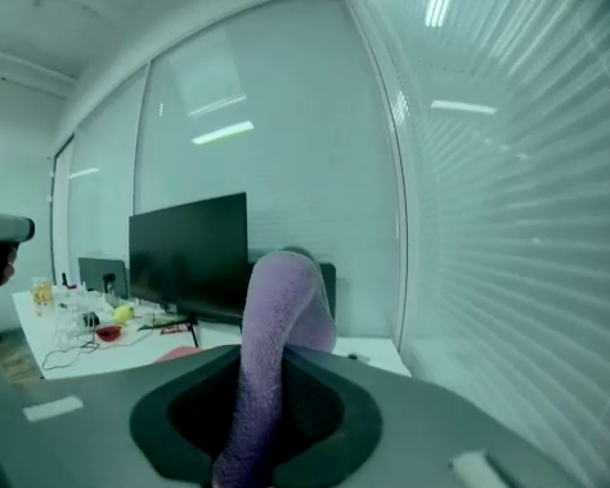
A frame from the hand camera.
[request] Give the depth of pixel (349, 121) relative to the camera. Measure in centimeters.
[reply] 66.9 centimeters
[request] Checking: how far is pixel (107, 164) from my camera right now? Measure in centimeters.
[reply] 92.8 centimeters
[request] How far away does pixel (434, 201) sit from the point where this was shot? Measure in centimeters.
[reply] 49.4 centimeters
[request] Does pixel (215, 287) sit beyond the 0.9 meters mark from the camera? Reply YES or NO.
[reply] NO
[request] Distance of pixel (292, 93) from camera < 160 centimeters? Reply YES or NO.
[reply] YES
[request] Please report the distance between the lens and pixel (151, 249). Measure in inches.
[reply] 25.2 inches
